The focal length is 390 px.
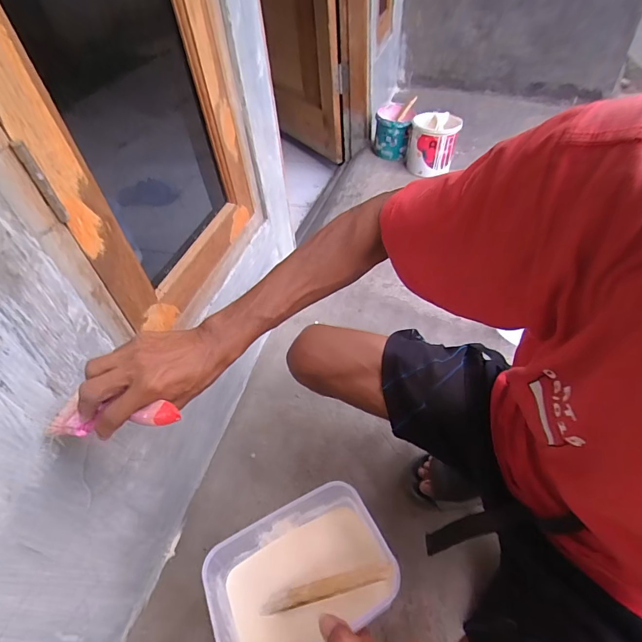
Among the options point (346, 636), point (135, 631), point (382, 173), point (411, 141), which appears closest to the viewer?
point (346, 636)

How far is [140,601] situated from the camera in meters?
0.621

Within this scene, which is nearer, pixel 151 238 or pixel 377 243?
pixel 377 243

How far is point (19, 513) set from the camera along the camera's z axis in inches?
15.42

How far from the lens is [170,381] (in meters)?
0.355

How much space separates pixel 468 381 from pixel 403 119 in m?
1.316

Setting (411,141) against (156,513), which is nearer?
(156,513)

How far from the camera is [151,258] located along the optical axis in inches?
58.64

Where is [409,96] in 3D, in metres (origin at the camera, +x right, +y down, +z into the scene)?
(0.476, -1.210, 2.095)

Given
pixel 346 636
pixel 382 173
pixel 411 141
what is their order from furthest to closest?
pixel 382 173, pixel 411 141, pixel 346 636

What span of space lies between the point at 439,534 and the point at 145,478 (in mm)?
424

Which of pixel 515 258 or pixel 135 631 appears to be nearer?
pixel 515 258

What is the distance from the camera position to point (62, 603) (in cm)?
46.5

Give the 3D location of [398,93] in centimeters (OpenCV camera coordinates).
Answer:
(40.1, -117.5, 200.8)

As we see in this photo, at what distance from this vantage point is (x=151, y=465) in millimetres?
593

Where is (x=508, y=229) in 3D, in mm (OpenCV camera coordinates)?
(130, -63, 269)

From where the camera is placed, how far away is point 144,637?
60.8 centimetres

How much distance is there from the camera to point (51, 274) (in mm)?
394

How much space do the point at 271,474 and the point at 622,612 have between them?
55.7cm

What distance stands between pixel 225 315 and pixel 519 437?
385mm

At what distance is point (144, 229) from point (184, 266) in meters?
1.024

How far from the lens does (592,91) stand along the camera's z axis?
76.03 inches

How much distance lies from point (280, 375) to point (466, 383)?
17.92 inches
